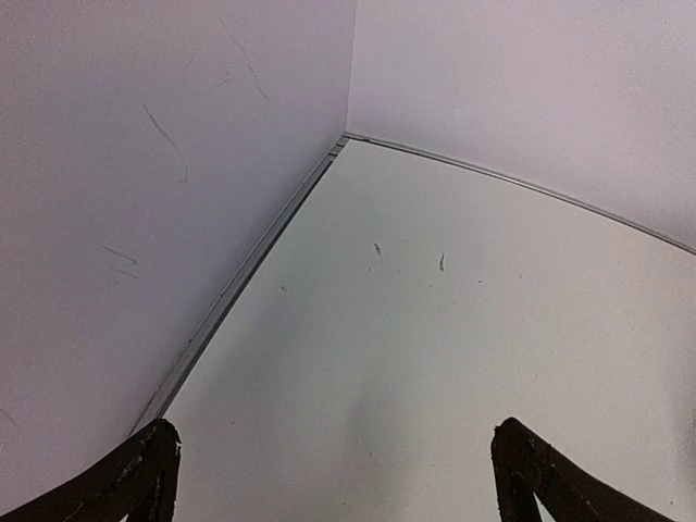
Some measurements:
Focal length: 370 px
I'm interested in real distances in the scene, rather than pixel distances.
What's the straight distance from pixel 264,90 over to pixel 236,140? No need to be exact. Tell me briefly.
=> Somewhere around 6cm.
What's the straight distance from pixel 517,283 over to pixel 462,330? No need to be exact. Tell me briefly.
=> Somewhere around 9cm.
What's the straight distance from pixel 210,212 over to pixel 60,253? No need to be exact. Tell me briefly.
=> Somewhere around 13cm.
distance from camera to pixel 643,285? No need to be exact. Tell me briefly.
=> Around 34cm.
Distance of pixel 210,212 from the lens? No need to be exact. Tell me briefly.
=> 27cm from the camera.
Which one's nearer, pixel 264,90 or pixel 60,253? Tell me briefly.
=> Pixel 60,253 is in front.
Does pixel 236,140 appear closer to the camera than pixel 517,283 in this picture?
=> Yep.
Estimate depth: pixel 462,330. No need to be exact. Tell me briefly.
=> 29cm or so.
